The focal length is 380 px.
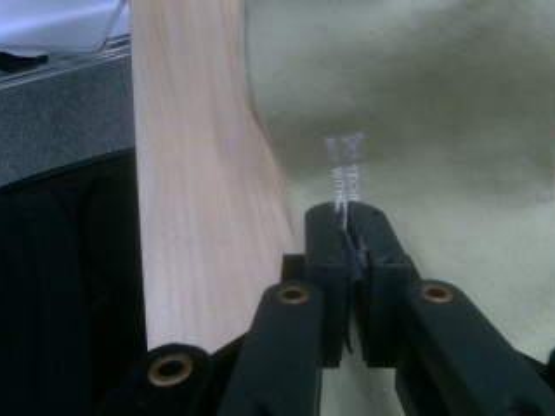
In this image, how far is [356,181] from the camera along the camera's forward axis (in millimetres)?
106

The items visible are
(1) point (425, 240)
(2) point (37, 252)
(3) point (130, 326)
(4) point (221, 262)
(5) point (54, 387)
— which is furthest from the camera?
(2) point (37, 252)

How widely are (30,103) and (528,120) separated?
4.253 feet

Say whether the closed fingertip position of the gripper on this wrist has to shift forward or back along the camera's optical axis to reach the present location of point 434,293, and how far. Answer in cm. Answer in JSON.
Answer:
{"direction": "back", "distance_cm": 4.7}

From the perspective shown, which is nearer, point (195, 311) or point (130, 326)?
point (195, 311)

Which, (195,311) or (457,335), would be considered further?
(195,311)

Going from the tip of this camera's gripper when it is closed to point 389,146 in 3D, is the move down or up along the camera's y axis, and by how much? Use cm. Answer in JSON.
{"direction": "up", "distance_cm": 2.4}

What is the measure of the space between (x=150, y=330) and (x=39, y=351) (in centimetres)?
12.4

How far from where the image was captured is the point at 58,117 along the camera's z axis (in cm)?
107.3

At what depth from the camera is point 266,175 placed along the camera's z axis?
0.134m

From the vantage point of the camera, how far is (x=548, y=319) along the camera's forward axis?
0.099 meters

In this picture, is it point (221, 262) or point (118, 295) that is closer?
point (221, 262)

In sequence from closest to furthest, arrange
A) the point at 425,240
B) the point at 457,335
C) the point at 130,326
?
the point at 457,335 → the point at 425,240 → the point at 130,326

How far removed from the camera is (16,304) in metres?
0.210

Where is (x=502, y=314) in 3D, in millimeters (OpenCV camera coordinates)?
(63, 30, 100)

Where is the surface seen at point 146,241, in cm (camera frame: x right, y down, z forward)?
(-4.3, 1.1, 12.8)

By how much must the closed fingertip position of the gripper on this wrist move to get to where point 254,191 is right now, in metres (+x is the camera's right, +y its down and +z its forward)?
(-0.025, -0.012, 0.020)

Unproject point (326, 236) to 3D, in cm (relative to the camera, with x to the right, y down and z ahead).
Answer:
(1.1, 0.6, 7.9)

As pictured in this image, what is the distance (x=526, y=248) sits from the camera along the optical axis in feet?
0.343

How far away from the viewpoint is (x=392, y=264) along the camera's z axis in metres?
0.067

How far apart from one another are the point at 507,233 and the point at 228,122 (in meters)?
0.103

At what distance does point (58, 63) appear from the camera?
1.177m

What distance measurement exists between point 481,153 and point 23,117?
126.4 cm

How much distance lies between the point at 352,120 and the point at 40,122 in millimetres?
1182

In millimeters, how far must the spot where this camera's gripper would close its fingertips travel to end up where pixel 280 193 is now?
27

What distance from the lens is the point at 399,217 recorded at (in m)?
0.100

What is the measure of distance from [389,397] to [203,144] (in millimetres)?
104
